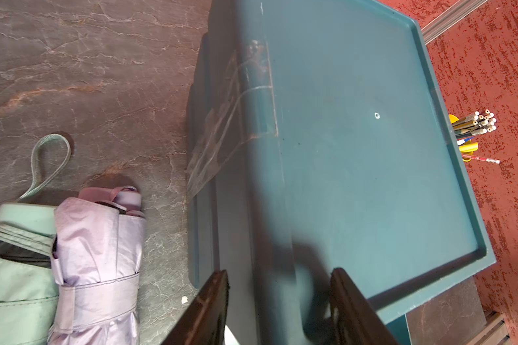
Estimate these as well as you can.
What lateral correction lines the TCP up with the lilac umbrella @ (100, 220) in millimetres?
left by 151

How far ahead along the tool axis is the lilac umbrella from the TCP in millimetres? Digits only.
82

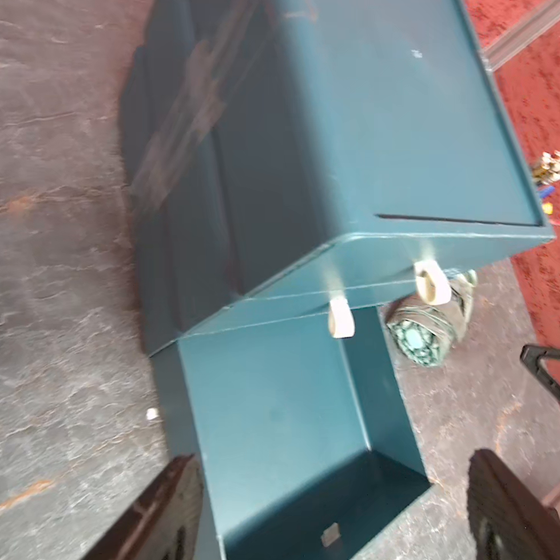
What lateral correction lines the TCP up with the drawer handle @ (435, 289) in millimetres?
right by 53

How far ahead along the tool axis is the drawer handle @ (435, 289) from the TCP in millimetres? Digits only.
111

